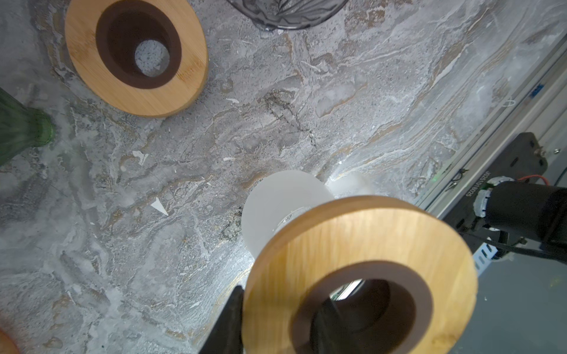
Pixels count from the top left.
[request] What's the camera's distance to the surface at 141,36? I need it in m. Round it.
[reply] 0.17 metres
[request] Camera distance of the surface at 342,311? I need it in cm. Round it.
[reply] 11 centimetres
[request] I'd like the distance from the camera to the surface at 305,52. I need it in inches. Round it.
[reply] 8 inches
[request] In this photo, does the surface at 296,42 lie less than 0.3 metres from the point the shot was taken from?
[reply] Yes
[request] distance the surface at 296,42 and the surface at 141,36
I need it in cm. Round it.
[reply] 14 centimetres
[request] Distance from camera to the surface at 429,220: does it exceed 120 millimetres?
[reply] No
